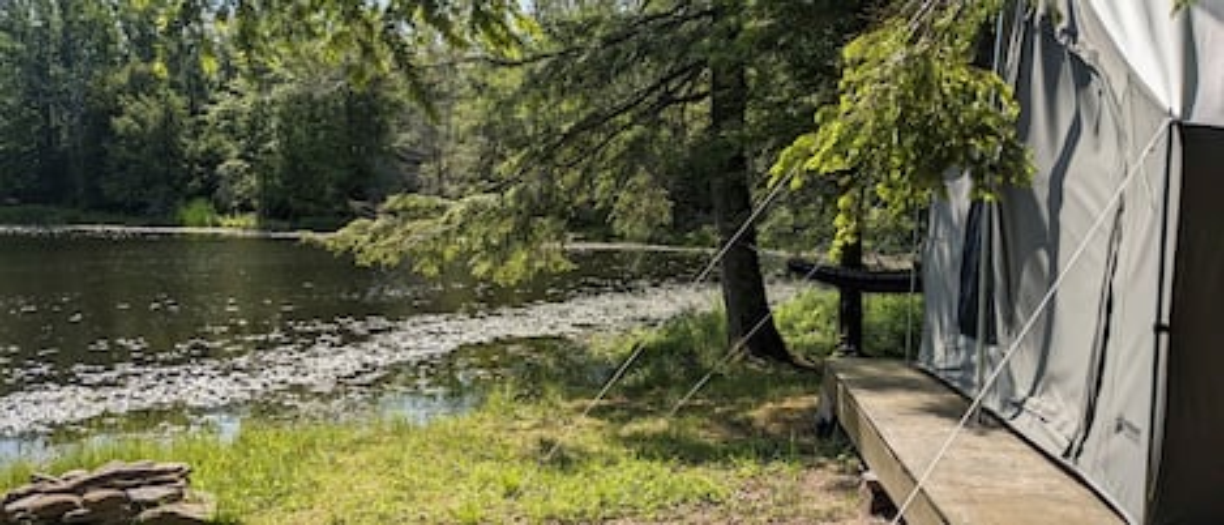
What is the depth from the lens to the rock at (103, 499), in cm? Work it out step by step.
Edge pixels: (82, 500), (128, 499)
Real size across the line of sight ≈ 25.1 cm
Size in the image = √((128 − 82)² + (500 − 499)²) = 46 px
Focal length ≈ 1060 px
Distance from the camera = focal length × real size / size in the image = 1060 × 25.1 / 46 = 578.4 cm
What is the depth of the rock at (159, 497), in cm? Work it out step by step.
Edge pixels: (128, 497), (185, 491)
Real size across the line of sight ≈ 31.3 cm
Size in the image = √((185 − 128)² + (497 − 491)²) = 57 px
Distance from the camera = focal length × real size / size in the image = 1060 × 31.3 / 57 = 582.1 cm
